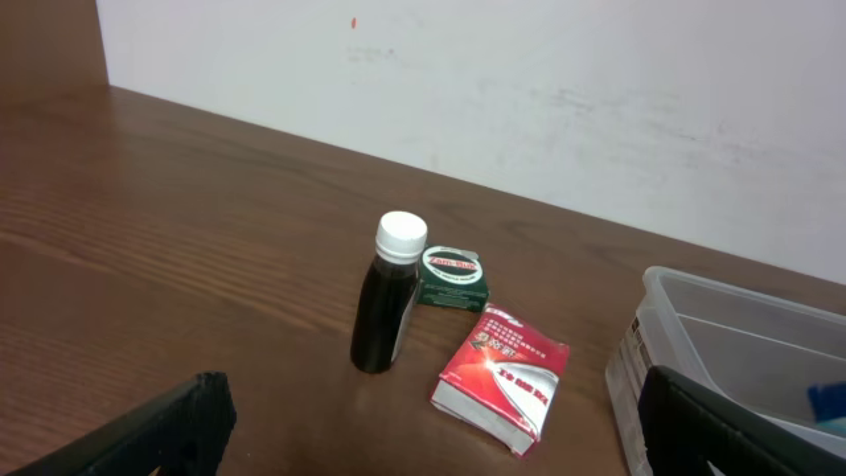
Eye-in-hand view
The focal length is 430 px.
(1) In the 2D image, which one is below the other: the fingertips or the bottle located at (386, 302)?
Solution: In the 2D image, the fingertips are below the bottle located at (386, 302).
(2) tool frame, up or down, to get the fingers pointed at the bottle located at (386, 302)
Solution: Move down.
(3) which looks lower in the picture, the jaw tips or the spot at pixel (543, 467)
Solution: The spot at pixel (543, 467) is lower in the picture.
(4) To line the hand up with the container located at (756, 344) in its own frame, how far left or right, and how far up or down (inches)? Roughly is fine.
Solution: You'd move 10in to the right and 5in down.
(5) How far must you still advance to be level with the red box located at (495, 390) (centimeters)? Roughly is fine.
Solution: 13cm in the pointing direction.
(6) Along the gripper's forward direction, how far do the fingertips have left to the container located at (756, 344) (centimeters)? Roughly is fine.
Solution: Around 18cm to go.
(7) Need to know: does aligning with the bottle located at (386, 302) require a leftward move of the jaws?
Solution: yes
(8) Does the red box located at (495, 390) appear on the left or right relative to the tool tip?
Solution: Right!
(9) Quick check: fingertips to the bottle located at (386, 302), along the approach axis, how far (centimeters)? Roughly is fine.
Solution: Roughly 15cm ahead of the tips.
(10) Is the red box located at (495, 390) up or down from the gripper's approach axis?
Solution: Go down.
